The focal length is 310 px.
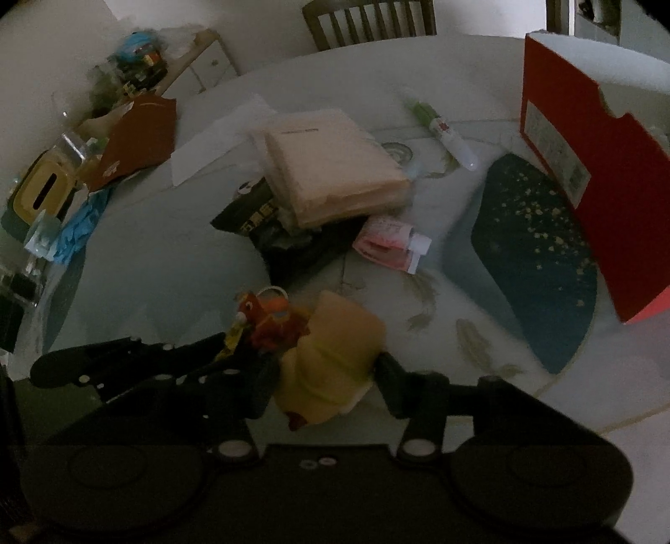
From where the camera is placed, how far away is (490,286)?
181mm

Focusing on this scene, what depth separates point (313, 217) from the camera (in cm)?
18.9

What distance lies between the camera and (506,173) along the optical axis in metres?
0.216

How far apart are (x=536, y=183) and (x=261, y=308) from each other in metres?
0.234

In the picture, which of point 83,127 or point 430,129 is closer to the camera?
point 430,129

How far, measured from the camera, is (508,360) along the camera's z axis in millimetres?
157

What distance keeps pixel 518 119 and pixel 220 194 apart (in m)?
0.323

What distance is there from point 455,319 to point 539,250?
0.082 m

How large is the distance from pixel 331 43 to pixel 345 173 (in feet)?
3.489

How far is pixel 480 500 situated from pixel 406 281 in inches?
6.66

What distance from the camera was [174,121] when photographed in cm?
46.1

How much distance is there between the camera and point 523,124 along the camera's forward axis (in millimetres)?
216

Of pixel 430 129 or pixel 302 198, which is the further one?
pixel 430 129

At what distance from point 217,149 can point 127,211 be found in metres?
0.164

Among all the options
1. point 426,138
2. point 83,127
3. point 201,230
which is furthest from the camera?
point 83,127

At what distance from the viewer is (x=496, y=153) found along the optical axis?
0.749 feet

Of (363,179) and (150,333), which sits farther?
(150,333)

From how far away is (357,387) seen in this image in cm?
13.1

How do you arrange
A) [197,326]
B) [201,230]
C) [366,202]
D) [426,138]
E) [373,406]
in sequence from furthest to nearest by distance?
[201,230], [426,138], [197,326], [366,202], [373,406]

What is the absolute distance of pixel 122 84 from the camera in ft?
2.284

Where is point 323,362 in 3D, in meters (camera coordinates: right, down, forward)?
(-0.002, 0.032, 0.128)

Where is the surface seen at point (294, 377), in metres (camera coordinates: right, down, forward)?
(-0.014, 0.039, 0.130)

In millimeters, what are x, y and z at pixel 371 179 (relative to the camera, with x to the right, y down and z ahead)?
(28, -68, 189)
